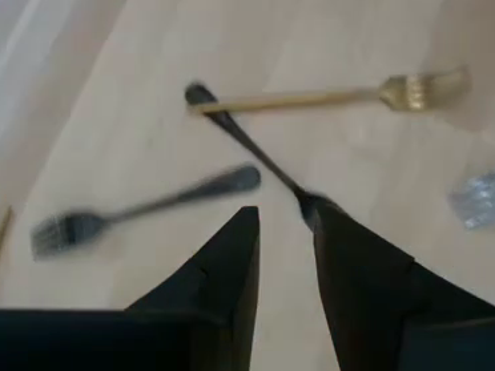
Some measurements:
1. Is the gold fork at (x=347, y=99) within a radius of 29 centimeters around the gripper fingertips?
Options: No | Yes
Yes
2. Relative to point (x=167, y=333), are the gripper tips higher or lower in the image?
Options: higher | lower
higher
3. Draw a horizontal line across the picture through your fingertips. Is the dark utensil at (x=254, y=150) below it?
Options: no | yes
no
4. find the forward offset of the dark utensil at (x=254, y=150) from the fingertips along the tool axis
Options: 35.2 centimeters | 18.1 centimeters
18.1 centimeters
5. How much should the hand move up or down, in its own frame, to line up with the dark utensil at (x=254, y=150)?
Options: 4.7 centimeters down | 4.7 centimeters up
4.7 centimeters down
